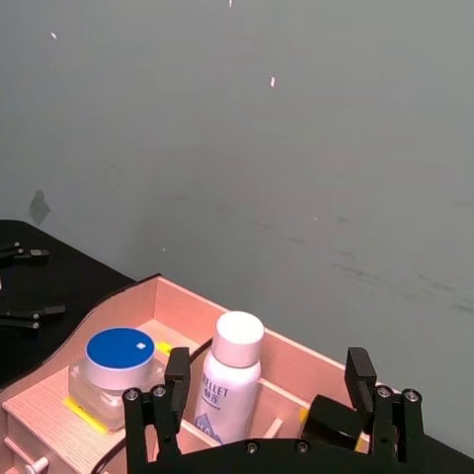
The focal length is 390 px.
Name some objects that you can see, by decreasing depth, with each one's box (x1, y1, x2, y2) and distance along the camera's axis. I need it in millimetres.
1. jar with blue lid: [68, 327, 165, 431], 294 mm
2. white bottle: [195, 311, 264, 444], 271 mm

